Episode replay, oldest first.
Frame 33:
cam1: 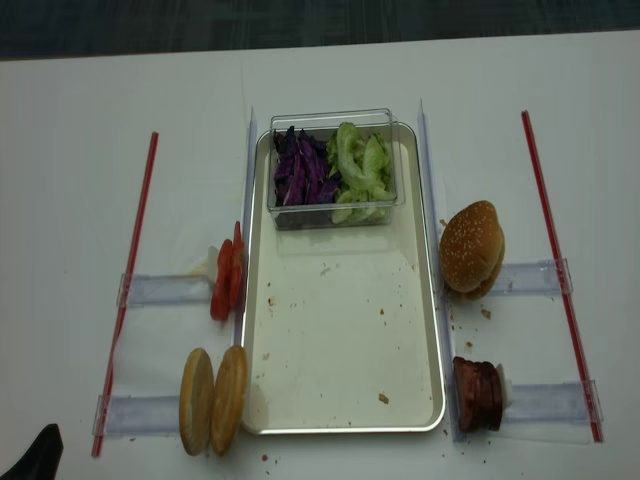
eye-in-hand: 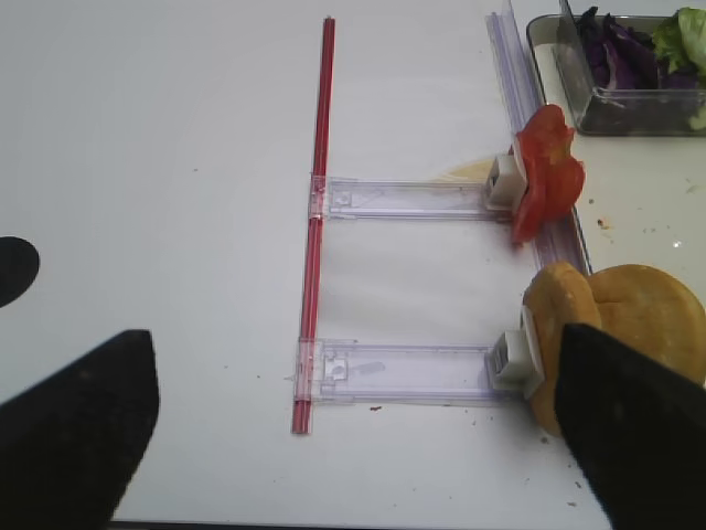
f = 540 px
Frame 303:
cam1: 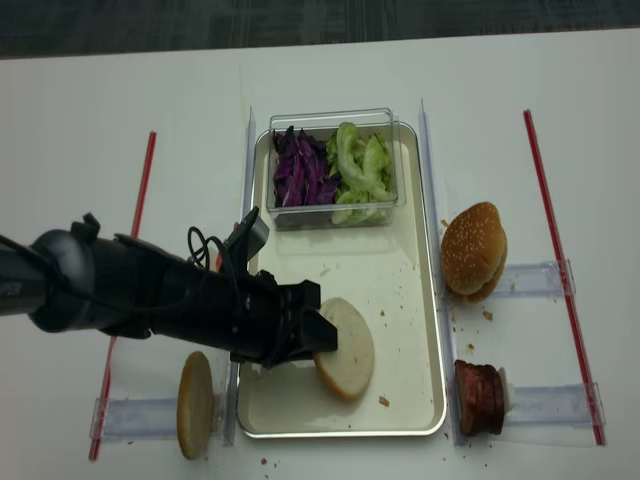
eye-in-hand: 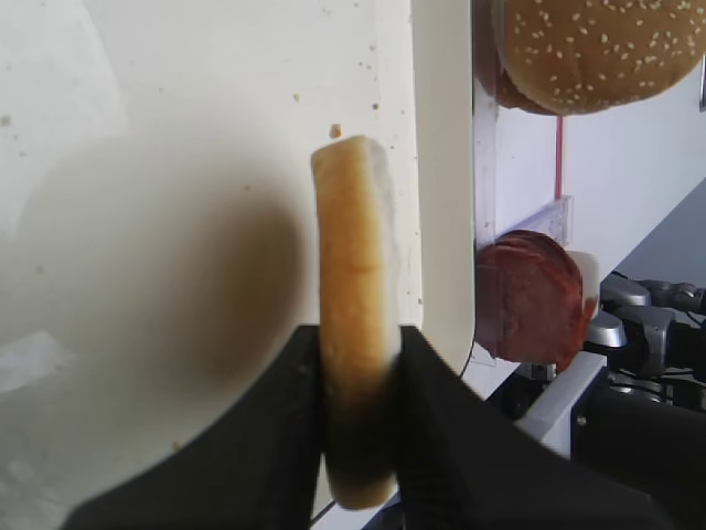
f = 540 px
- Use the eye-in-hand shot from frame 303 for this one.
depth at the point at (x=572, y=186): 421 mm
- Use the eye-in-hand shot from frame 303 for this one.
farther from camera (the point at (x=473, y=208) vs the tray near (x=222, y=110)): The point at (x=473, y=208)
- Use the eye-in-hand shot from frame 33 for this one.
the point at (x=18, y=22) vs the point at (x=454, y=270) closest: The point at (x=454, y=270)
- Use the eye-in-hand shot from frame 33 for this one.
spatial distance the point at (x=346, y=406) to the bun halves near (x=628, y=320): 166 mm
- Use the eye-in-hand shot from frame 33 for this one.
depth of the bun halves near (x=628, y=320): 289 mm
